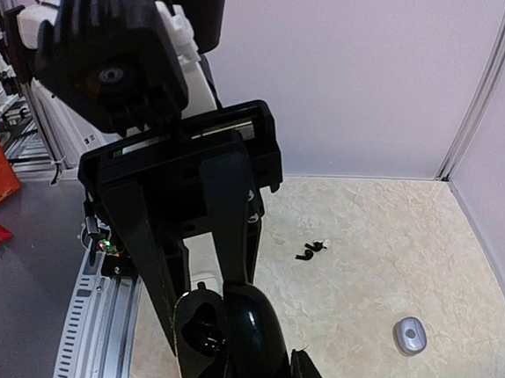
1. Please say distance from gripper finger tip until the silvery-grey case at column 410, row 334.
40.8cm.
2. Compute the lateral displacement of the loose black wireless bluetooth earbuds at column 309, row 251 from the center of the fingertips.
9.2cm right.
3. Moving forward 23cm along where it's aimed, does the hand stay short of the loose black wireless bluetooth earbuds at column 309, row 251? True or false?
True.
